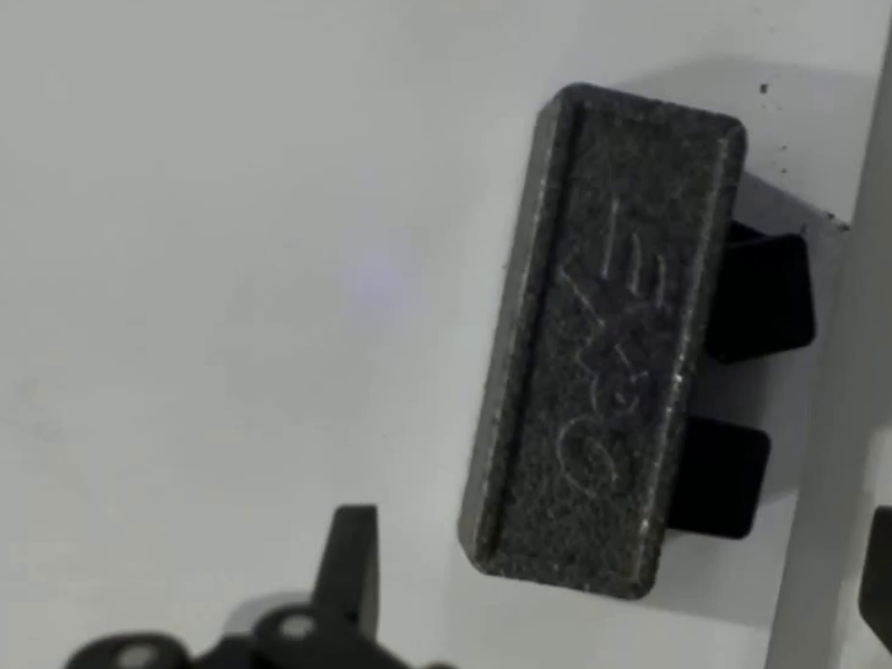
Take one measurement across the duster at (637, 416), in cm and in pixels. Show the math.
Physical size ≈ 12.5 cm
Edges: (603, 594), (697, 109)
Size in pixels = √((697 - 603)² + (594 - 109)²) = 494 px
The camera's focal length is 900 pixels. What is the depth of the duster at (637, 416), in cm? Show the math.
Depth = focal length × physical size / size in pixels = 900 × 12.5 / 494 = 22.8 cm
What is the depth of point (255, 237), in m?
0.23
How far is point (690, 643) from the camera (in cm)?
28.7
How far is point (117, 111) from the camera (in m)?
0.22
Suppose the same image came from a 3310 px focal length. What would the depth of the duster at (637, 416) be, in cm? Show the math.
Depth = focal length × physical size / size in pixels = 3310 × 12.5 / 494 = 83.8 cm
